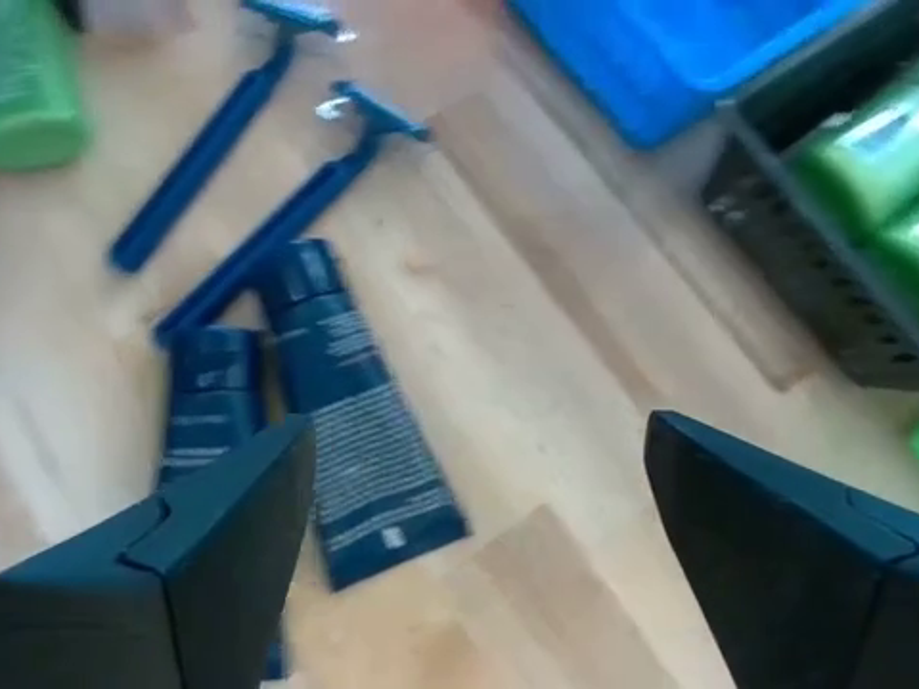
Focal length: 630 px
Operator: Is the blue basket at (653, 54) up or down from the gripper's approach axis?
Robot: Up
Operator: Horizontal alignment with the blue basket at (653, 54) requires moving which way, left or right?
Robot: Right
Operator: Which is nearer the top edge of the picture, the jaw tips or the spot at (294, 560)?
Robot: The jaw tips
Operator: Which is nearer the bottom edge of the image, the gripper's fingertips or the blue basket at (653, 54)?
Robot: The gripper's fingertips
